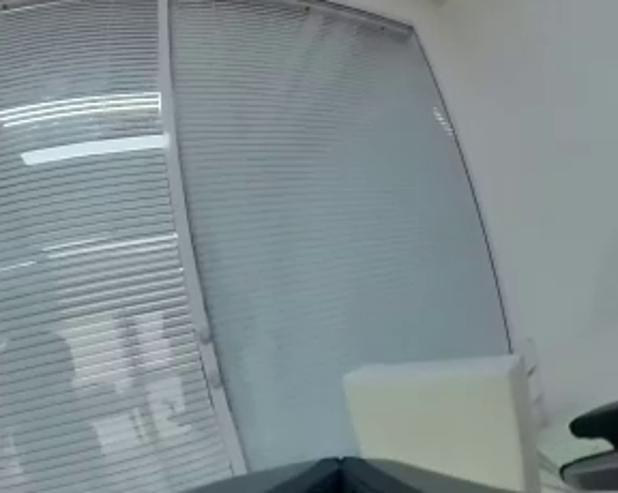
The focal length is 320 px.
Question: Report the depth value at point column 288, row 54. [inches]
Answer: 42.3 in.

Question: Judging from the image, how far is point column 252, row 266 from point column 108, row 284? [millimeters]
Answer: 336 mm.

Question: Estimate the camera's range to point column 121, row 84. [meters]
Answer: 0.813 m.

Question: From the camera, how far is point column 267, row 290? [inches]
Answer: 31.9 in.

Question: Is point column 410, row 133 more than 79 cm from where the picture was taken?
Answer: Yes.

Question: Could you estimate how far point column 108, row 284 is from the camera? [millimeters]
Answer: 673 mm.

